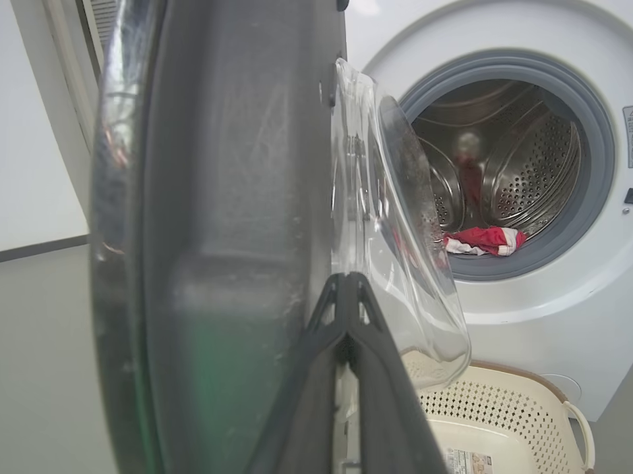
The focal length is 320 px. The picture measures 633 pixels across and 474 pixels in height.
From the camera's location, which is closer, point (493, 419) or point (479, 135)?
point (493, 419)

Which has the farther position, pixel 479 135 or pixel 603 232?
pixel 479 135

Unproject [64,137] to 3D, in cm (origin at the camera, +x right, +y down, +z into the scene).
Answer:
(-101.2, -39.9, 137.3)

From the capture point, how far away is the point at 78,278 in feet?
3.968

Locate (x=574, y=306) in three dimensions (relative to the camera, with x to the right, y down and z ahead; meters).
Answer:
(0.414, 0.111, 0.468)

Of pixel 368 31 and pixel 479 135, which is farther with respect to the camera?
pixel 479 135

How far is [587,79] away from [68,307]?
1364mm

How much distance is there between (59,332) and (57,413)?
0.315 m

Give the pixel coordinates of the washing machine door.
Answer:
(221, 230)

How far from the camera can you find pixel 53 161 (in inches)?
51.87

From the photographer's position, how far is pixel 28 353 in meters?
0.854

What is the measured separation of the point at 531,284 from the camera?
49.9cm

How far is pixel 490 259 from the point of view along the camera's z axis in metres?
0.532

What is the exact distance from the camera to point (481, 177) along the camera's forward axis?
2.538ft

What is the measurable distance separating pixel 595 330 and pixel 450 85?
0.458m

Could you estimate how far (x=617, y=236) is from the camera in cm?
42.6

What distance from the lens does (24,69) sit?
1.180 m

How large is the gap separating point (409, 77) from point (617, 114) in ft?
0.894
